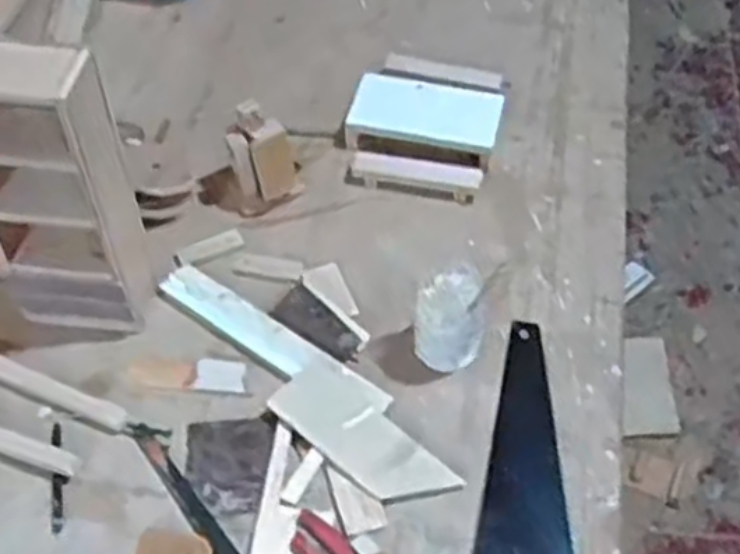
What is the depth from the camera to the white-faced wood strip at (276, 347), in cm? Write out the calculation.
Edge pixels: (173, 273), (384, 412)
Actual size across the view: about 24.2 cm
Apparent size = sqrt((384 - 173)^2 + (412 - 273)^2) = 253 px
Focal length: about 930 px
Depth = focal length * actual size / apparent size = 930 * 24.2 / 253 = 89.0 cm
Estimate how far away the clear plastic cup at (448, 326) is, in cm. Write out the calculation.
Edge pixels: (449, 268), (448, 374)
Actual size across the view: about 9.8 cm
Apparent size = sqrt((449 - 448)^2 + (374 - 268)^2) = 106 px
Depth = focal length * actual size / apparent size = 930 * 9.8 / 106 = 86.0 cm
